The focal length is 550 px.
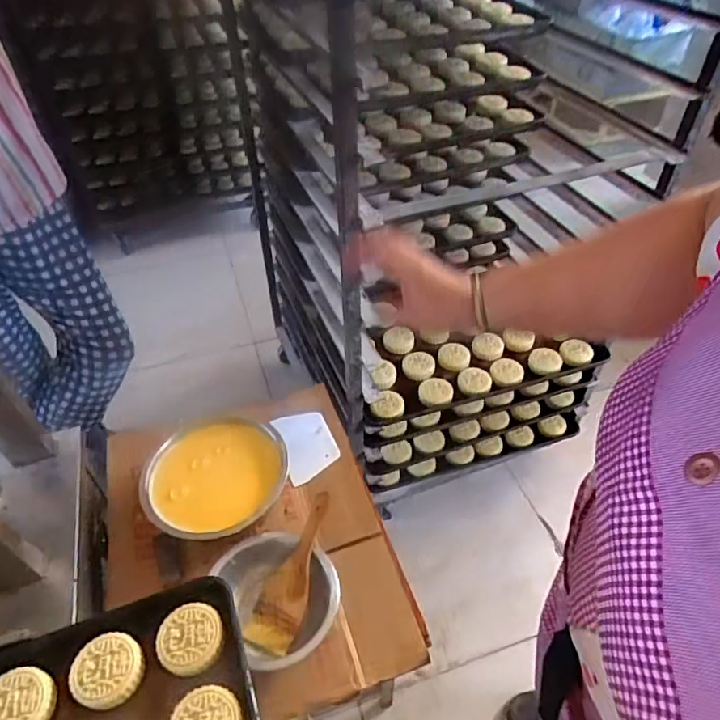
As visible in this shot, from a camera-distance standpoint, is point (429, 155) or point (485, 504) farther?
point (485, 504)

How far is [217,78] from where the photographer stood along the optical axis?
2165mm

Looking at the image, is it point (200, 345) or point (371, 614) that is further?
point (200, 345)

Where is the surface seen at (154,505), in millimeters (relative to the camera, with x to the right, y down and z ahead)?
(-313, 221, 840)

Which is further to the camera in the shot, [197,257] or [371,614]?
[197,257]

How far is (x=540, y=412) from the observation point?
138.4cm

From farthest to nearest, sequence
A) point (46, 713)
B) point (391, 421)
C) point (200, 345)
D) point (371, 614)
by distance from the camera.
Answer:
point (200, 345)
point (391, 421)
point (371, 614)
point (46, 713)

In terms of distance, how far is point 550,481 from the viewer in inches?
60.56

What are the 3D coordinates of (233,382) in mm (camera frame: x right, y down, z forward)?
(-441, 78, 1922)

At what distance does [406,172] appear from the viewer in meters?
1.273

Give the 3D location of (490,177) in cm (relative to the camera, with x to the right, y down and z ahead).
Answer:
(33.1, -46.2, 139.8)

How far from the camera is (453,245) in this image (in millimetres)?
1463

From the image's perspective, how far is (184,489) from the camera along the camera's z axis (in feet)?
2.860

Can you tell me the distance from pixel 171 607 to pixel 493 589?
0.932 m

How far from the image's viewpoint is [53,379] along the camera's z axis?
1.285 meters

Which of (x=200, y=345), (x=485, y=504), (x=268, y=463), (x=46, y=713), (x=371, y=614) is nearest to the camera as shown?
(x=46, y=713)

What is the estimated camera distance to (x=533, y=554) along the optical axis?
142.6 cm

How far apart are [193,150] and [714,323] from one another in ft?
7.966

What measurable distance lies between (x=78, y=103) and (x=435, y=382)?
5.385 ft

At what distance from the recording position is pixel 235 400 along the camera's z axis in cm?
190.9

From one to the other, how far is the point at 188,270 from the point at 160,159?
1.613 ft

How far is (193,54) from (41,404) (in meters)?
1.411

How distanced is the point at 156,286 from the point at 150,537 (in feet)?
4.920
